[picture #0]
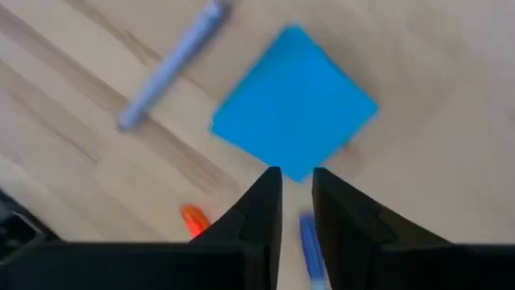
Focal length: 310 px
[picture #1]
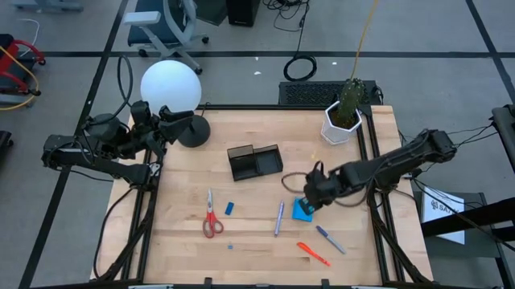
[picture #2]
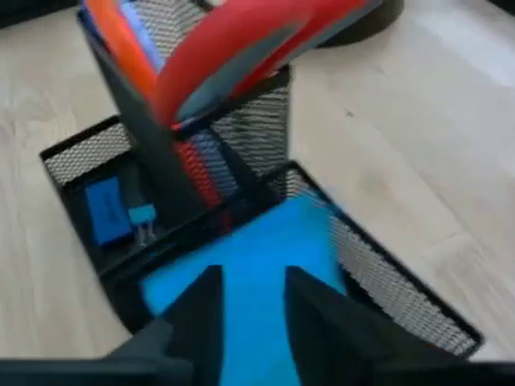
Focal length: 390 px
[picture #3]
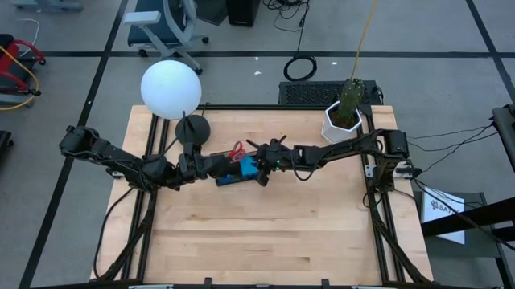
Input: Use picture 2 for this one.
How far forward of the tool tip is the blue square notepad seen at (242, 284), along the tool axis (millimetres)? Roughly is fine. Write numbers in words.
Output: Forty-four millimetres
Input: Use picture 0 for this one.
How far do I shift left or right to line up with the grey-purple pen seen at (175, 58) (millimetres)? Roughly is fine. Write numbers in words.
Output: Left seventy-five millimetres
